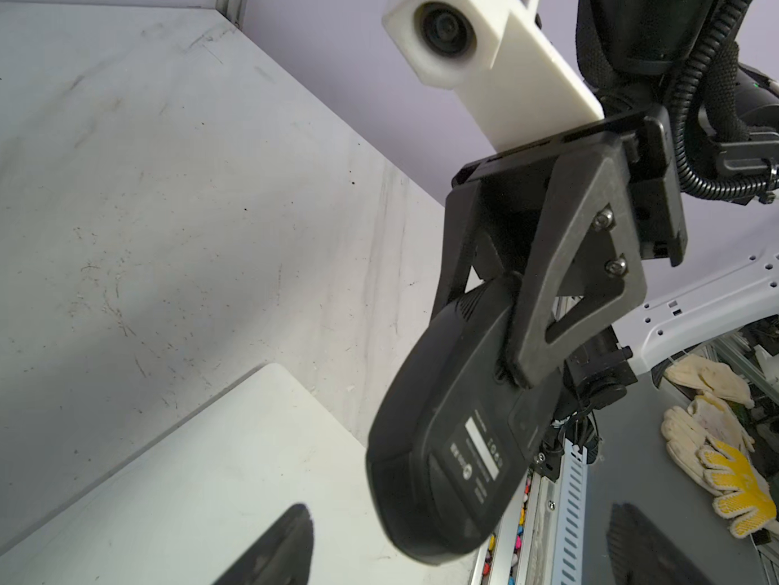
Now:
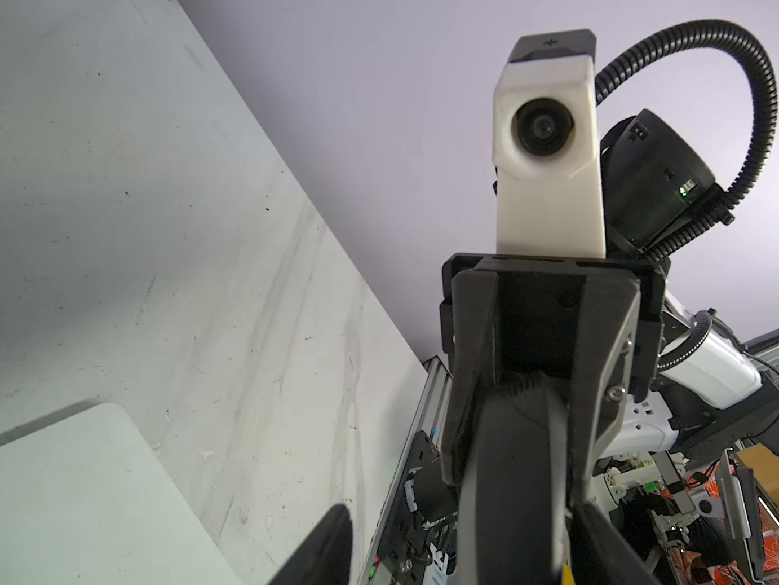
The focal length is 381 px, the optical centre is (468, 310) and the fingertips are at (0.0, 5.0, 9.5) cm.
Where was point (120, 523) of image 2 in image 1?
[299, 441]
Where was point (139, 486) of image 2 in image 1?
[305, 416]
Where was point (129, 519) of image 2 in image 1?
[304, 438]
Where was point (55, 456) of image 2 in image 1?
[248, 402]
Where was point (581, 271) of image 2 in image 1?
[557, 150]
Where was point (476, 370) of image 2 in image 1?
[452, 283]
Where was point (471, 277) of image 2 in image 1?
[459, 193]
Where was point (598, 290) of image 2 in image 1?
[563, 170]
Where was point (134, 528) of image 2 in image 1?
[309, 443]
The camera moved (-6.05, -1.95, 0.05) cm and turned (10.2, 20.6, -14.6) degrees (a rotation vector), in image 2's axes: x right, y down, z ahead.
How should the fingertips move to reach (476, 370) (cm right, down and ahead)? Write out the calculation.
Match in image 1: (452, 283)
Lens distortion: small
Without the rotation = (452, 283) rotated by (-10.2, -20.6, 14.6) degrees = (306, 330)
Disparity in x = 306 - 476 = -170 px
Pixels from centre = 306 - 468 = -162 px
Depth = (focal length · move right - pixels from centre · move ahead) / disparity = (381 · (-6.05) - (-162) · 0.05) / (-170) = (-2305.05 - (-8.1)) / (-170) = -2296.95 / (-170) = 13.5 cm
Right of the camera = (x - centre x) · depth / focal length = (476 - 468) · 13.5 / 381 = 0.3 cm
Down from the camera = (y - centre y) · depth / focal length = (370 - 310) · 13.5 / 381 = 2.1 cm
Offset = (right, down, depth) - fingertips = (0.3, 2.1, 13.5) - (0.0, 5.0, 9.5) = (0.3, -2.9, 4.0) cm
Is that point where the fingertips would close? no
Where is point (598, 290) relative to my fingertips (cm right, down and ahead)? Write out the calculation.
Match in image 1: (563, 170)
Lens distortion: small
Without the rotation = (563, 170) rotated by (-10.2, -20.6, 14.6) degrees = (445, 256)
Disparity in x = 445 - 598 = -153 px
Pixels from centre = 445 - 468 = -23 px
Depth = (focal length · move right - pixels from centre · move ahead) / disparity = (381 · (-6.05) - (-23) · 0.05) / (-153) = (-2305.05 - (-1.15)) / (-153) = -2303.9 / (-153) = 15.1 cm
Right of the camera = (x - centre x) · depth / focal length = (598 - 468) · 15.1 / 381 = 5.2 cm
Down from the camera = (y - centre y) · depth / focal length = (290 - 310) · 15.1 / 381 = -0.8 cm
Offset = (right, down, depth) - fingertips = (5.2, -0.8, 15.1) - (0.0, 5.0, 9.5) = (5.2, -5.8, 5.6) cm
Is that point where the fingertips would close? no
